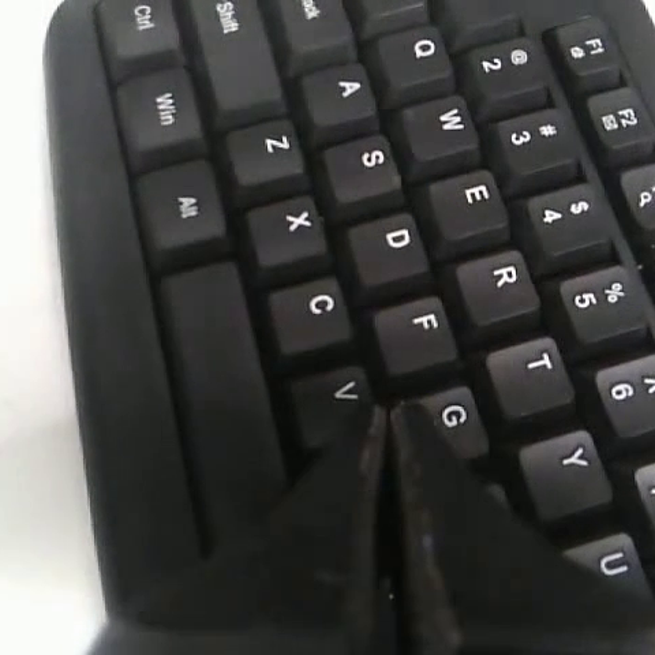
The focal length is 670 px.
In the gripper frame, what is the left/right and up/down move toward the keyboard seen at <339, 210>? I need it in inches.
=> left 0.4 inches / up 1.7 inches
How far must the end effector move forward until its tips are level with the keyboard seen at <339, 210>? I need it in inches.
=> 1.5 inches
